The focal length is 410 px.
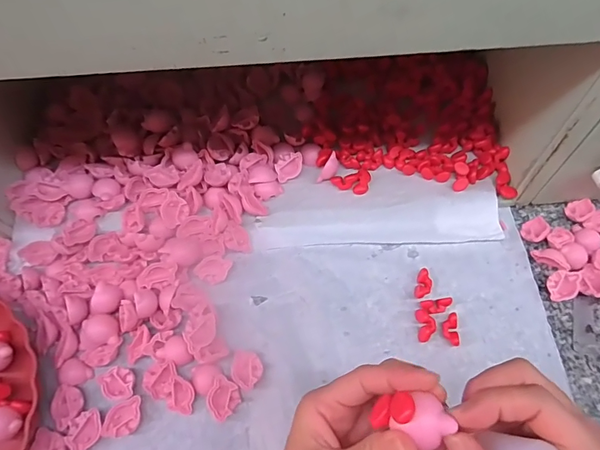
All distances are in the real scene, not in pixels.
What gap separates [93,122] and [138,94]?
6.3 cm

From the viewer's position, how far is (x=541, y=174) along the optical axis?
15.65 inches

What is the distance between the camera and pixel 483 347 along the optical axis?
1.288ft

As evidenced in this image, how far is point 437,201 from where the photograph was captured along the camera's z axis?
44.9 cm

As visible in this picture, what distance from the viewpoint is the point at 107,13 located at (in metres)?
0.23

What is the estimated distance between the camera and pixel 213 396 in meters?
0.38

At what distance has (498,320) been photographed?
1.325ft

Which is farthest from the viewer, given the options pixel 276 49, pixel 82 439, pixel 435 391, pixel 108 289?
pixel 108 289

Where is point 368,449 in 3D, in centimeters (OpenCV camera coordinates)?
(3.5, 11.2, 20.4)

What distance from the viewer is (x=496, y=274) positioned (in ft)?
1.39

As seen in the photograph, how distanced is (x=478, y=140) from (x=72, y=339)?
18.75 inches

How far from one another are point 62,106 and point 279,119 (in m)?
0.26

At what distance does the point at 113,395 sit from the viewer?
1.284 ft

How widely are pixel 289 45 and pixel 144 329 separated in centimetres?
29.8

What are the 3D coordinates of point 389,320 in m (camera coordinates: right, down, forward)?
(0.092, 0.097, 0.413)

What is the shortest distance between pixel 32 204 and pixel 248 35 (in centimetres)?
34.2

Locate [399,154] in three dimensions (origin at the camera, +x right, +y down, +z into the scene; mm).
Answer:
(116, -82, 470)

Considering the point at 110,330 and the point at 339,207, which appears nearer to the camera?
the point at 110,330

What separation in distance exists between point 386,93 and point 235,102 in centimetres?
19.2

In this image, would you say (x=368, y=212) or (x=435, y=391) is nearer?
(x=435, y=391)

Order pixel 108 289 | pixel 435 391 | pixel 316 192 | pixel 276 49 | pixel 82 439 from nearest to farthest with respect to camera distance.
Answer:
pixel 435 391, pixel 276 49, pixel 82 439, pixel 108 289, pixel 316 192

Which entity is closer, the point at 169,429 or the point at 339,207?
the point at 169,429

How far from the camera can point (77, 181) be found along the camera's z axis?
47.0cm
